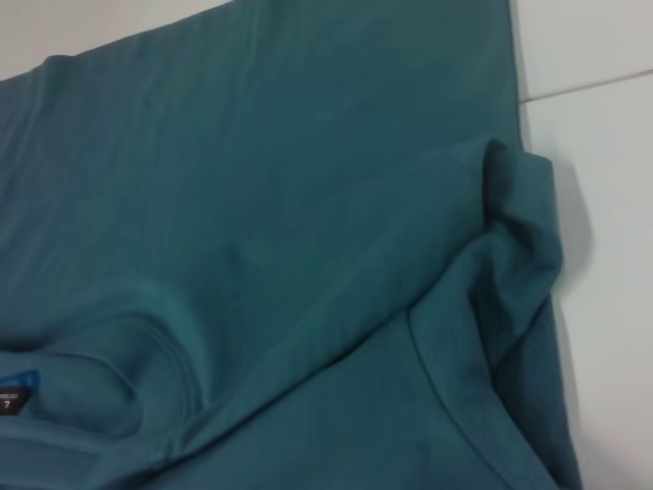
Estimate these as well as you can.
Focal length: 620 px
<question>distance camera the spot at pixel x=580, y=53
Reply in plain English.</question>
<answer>From the viewpoint of this photo, the spot at pixel x=580, y=53 is 31.1 cm away.</answer>
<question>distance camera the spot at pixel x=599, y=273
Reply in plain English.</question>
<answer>The camera sees the spot at pixel x=599, y=273 at a depth of 24.5 cm.</answer>
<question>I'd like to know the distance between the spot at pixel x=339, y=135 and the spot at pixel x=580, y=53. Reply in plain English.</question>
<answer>The spot at pixel x=339, y=135 and the spot at pixel x=580, y=53 are 12.8 cm apart.</answer>
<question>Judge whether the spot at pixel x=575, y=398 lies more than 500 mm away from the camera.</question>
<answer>no</answer>
